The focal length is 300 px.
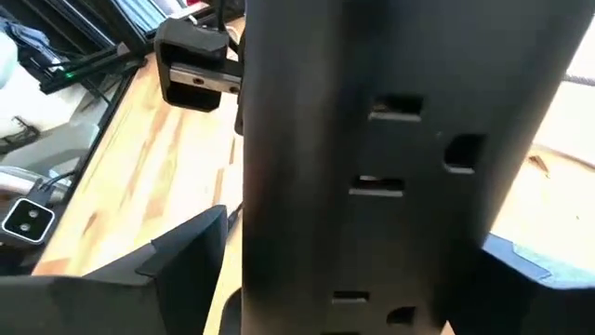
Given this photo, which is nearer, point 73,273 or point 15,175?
point 73,273

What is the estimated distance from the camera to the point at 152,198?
347 mm

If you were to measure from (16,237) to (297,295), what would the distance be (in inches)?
15.98

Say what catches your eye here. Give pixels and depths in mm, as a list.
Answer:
- dark block (390,148): 54 mm

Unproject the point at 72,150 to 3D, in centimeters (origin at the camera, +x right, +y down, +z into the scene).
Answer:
(-36.4, -3.0, 48.5)

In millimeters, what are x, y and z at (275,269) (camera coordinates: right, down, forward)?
(-5, 23, 69)

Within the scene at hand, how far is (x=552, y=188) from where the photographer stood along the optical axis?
0.212 meters

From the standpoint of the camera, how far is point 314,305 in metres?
0.072

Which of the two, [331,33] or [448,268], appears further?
[448,268]

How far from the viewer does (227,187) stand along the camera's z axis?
31.9 cm

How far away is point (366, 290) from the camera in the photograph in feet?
0.229

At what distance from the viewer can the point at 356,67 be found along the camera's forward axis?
4.7cm

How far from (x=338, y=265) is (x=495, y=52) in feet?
0.161

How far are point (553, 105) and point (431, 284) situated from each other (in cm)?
27.1

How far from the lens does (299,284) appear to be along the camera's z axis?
2.73 inches

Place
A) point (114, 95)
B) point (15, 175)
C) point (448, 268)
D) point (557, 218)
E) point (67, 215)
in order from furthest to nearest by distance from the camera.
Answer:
point (114, 95) > point (15, 175) > point (67, 215) > point (557, 218) > point (448, 268)

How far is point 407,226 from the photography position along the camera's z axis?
6.1cm
